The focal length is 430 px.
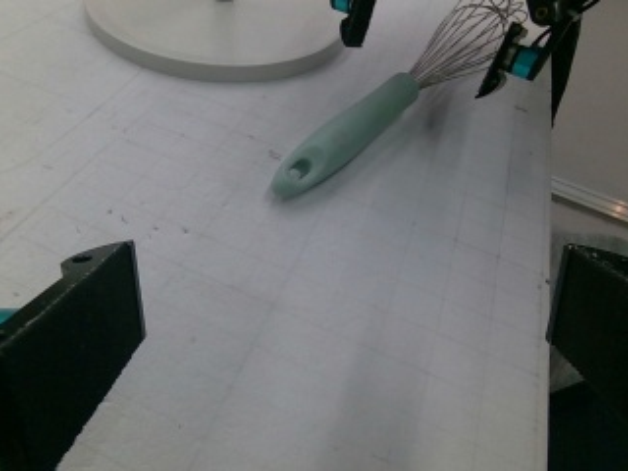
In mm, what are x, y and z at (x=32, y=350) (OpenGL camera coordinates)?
(-41, -17, -60)

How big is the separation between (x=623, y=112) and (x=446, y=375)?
4.190 ft

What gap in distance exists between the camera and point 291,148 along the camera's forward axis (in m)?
0.257

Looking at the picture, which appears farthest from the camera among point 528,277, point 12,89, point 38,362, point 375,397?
point 12,89

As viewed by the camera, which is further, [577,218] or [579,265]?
[577,218]

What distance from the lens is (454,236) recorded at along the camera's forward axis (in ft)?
0.760

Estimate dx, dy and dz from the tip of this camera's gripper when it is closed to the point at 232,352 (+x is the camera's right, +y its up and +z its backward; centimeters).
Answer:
(-4.0, -4.0, -5.9)

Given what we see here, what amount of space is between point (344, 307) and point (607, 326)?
127mm

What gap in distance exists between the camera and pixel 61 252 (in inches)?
7.43

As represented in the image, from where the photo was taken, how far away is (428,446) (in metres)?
0.162

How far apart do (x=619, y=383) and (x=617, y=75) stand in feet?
4.328

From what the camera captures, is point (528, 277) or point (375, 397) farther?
point (528, 277)

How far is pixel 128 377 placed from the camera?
0.523 ft

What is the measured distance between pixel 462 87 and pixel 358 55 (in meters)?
0.084

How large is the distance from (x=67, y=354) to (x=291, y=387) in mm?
112

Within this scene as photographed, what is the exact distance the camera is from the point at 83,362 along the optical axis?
0.073 meters

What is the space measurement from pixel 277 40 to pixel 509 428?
11.16 inches

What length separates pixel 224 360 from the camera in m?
0.170

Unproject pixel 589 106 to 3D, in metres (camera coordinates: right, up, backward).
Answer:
(0.739, 0.345, -1.156)

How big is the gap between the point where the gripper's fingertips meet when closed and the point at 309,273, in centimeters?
9.0

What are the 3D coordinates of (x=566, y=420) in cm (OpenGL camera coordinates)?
(14.7, -10.9, -25.2)

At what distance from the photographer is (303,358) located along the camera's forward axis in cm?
17.6

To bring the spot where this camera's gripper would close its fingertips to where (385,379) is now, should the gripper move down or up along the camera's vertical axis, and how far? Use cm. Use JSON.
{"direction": "down", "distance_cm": 5.2}

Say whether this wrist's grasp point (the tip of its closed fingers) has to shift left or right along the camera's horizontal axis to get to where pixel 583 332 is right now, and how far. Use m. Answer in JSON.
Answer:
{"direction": "right", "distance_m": 0.043}

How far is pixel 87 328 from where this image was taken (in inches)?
2.94

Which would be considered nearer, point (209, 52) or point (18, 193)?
point (18, 193)

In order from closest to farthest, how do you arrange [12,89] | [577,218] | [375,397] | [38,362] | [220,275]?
[38,362] < [375,397] < [220,275] < [12,89] < [577,218]
